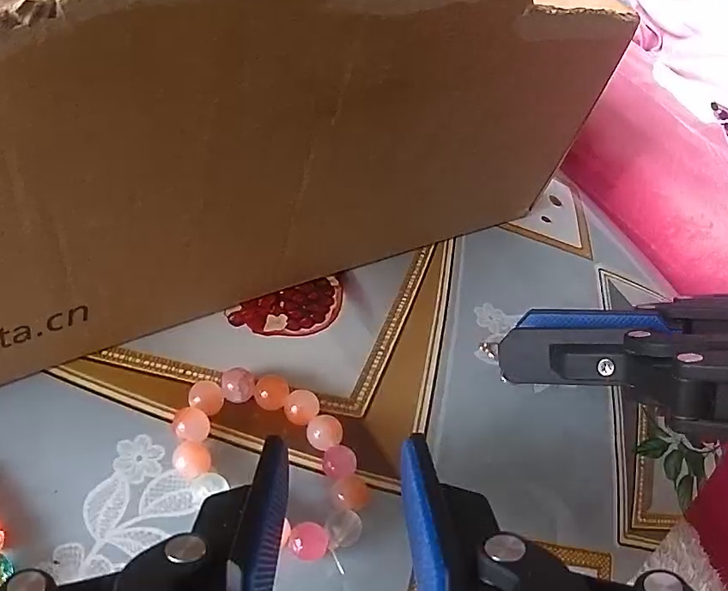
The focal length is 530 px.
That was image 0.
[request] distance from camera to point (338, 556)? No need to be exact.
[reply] 13cm
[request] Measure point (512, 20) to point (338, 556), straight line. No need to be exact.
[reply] 16cm
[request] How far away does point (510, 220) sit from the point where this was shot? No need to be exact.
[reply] 25cm
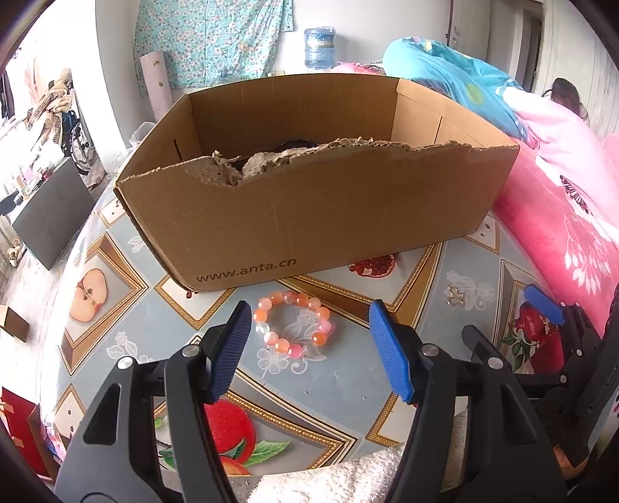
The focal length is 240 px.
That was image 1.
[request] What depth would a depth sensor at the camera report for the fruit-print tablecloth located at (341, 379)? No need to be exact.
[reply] 14cm
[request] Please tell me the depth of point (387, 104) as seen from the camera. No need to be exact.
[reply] 30cm
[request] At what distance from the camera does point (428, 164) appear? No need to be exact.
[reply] 13cm
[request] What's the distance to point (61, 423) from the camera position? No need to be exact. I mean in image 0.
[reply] 13cm
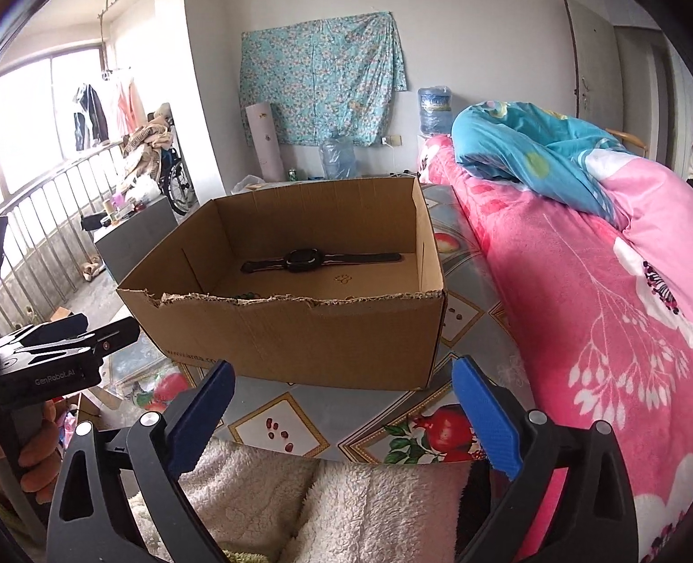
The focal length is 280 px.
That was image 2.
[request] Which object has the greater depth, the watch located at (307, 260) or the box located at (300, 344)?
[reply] the watch
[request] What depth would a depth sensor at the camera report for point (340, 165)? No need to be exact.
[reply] 203cm
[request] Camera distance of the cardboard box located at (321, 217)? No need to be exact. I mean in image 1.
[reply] 15cm
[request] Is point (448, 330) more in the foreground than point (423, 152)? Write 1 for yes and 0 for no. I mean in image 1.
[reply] 0
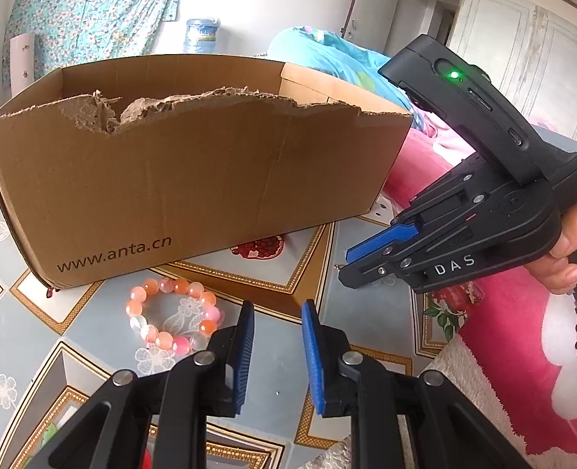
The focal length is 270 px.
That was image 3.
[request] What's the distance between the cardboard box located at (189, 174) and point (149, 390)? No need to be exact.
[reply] 11cm
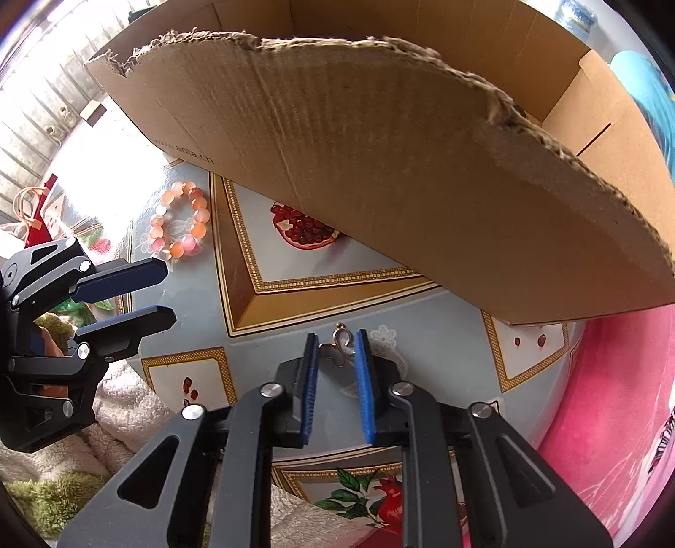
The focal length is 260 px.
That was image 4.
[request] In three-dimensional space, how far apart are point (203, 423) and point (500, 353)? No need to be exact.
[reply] 16cm
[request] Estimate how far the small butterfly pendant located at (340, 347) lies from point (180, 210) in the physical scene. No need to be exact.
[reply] 14cm
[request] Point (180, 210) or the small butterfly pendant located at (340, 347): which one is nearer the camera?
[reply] the small butterfly pendant located at (340, 347)
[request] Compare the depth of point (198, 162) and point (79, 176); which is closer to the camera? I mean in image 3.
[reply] point (79, 176)
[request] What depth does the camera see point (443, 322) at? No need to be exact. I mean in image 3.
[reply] 18cm
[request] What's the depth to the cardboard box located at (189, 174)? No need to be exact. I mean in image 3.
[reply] 13cm
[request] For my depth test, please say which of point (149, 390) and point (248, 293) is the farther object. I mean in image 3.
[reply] point (248, 293)
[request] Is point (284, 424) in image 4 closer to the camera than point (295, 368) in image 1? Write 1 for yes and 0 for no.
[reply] 1
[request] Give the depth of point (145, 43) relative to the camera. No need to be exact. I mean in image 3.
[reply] 138cm
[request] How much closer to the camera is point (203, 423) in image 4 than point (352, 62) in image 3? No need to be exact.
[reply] 43cm
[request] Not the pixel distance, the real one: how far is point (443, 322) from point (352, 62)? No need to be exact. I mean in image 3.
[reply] 54cm
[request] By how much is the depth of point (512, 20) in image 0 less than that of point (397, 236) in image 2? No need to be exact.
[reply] 24cm
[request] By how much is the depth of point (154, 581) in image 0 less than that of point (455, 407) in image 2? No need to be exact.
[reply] 13cm
